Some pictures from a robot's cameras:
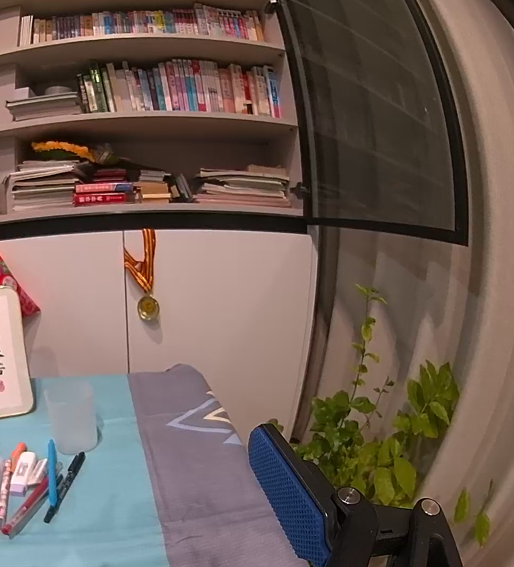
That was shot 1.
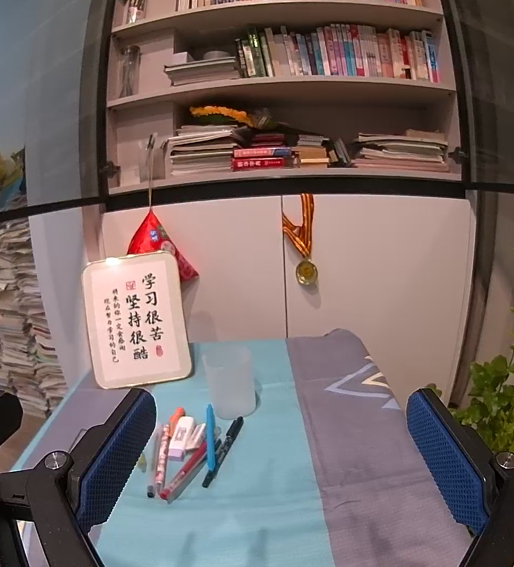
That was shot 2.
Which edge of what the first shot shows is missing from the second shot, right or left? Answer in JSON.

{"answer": "right"}

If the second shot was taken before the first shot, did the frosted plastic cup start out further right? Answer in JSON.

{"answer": "yes"}

